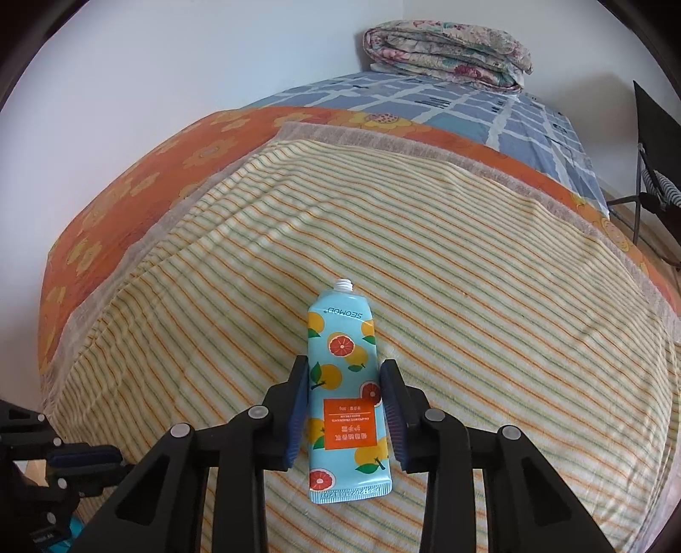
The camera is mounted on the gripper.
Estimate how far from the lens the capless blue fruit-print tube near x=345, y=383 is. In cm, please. 11.4 cm
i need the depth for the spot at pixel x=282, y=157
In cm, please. 25.5 cm
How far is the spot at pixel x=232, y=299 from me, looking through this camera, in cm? 16.0 cm
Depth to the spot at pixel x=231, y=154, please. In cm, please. 32.4 cm
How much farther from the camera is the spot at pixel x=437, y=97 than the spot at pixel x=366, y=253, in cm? 37.7 cm
